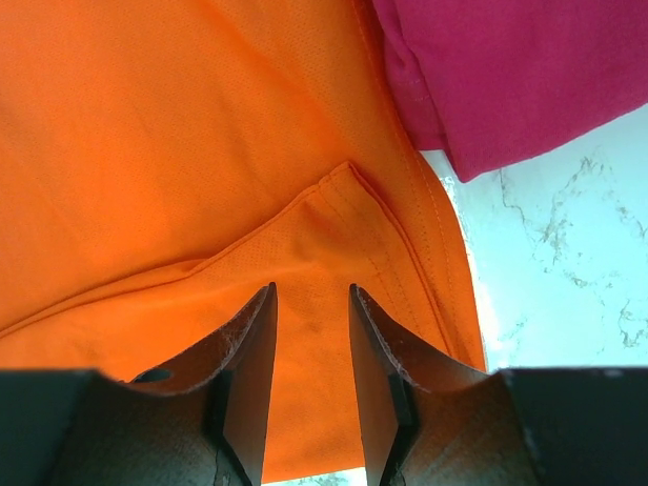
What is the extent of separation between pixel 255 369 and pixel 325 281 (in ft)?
0.312

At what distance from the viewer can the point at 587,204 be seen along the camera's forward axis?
16.6cm

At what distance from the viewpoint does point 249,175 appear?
0.184 meters

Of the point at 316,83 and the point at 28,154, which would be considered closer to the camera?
the point at 316,83

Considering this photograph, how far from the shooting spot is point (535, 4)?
130 mm

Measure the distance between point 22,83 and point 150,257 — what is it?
0.100 meters

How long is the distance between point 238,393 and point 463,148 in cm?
11.2

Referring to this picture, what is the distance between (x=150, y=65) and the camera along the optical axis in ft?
0.582

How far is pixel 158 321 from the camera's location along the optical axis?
0.674 ft

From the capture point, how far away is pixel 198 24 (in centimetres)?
16.9

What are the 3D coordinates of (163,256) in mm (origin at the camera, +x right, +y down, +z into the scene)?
(-79, 6, 200)

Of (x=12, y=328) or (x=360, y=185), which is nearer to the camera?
(x=360, y=185)

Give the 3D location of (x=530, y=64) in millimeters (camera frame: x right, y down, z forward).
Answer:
(67, -58, 133)

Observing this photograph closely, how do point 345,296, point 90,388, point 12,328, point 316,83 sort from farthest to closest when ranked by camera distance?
point 12,328 > point 345,296 > point 316,83 > point 90,388

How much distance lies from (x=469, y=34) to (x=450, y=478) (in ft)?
0.433

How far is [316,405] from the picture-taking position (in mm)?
207

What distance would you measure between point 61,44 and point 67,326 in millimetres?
140

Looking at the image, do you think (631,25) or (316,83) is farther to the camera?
(316,83)

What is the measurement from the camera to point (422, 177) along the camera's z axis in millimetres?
169

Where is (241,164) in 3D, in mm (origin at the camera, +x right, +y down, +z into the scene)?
(-37, -35, 183)

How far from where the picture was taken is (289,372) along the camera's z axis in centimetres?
20.5

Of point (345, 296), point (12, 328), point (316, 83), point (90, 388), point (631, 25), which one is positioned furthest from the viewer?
point (12, 328)

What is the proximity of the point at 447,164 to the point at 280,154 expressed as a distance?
0.232ft
